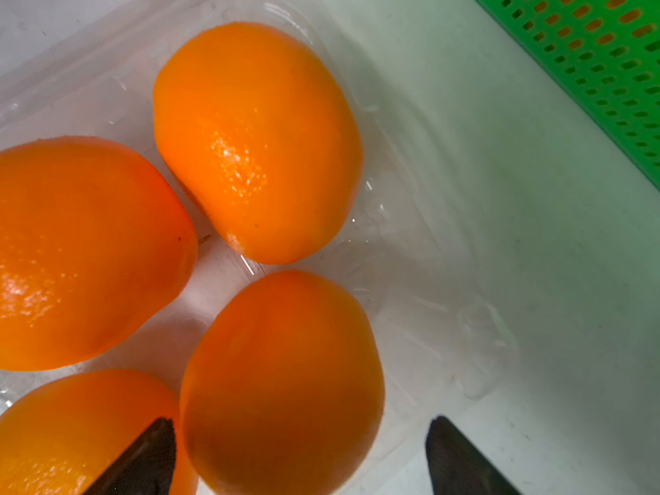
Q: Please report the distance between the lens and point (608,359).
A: roughly 20.1 centimeters
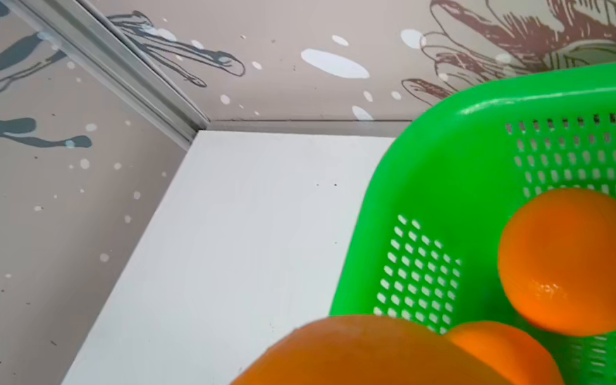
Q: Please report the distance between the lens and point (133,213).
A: roughly 62.3 centimeters
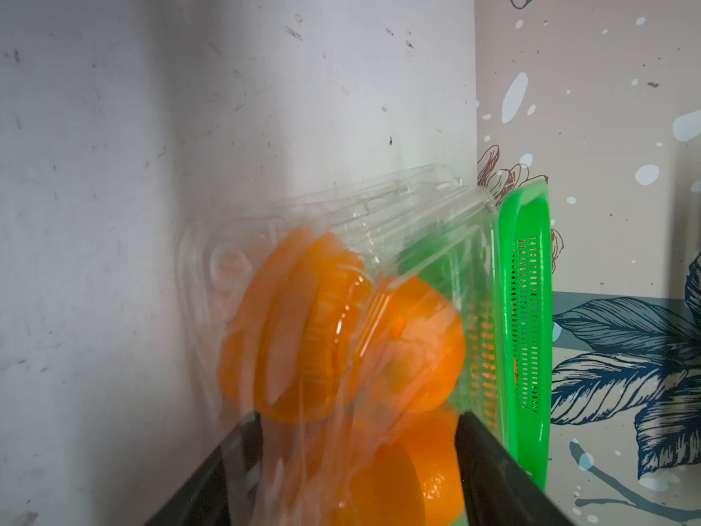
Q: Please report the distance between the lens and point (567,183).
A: roughly 41.8 centimeters
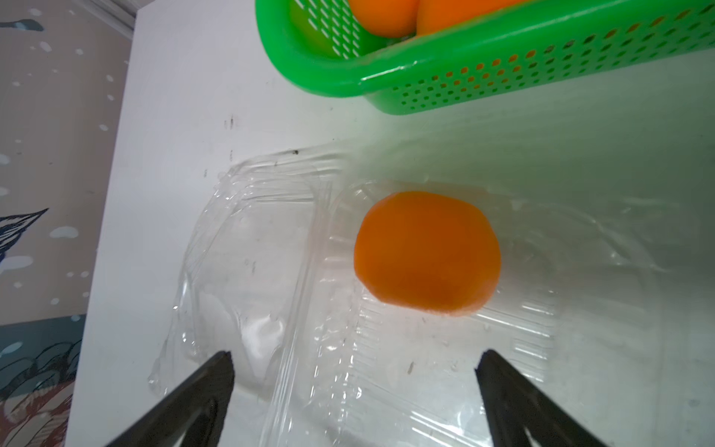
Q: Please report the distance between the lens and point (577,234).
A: roughly 14.9 centimeters
